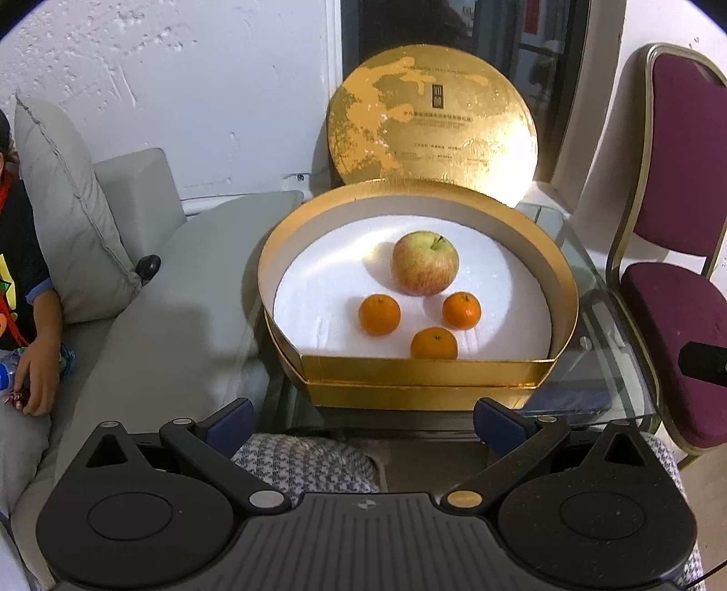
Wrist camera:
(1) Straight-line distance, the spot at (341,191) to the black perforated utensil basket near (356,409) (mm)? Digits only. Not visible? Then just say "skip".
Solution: skip
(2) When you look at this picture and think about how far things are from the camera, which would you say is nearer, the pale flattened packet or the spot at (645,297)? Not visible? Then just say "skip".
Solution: skip
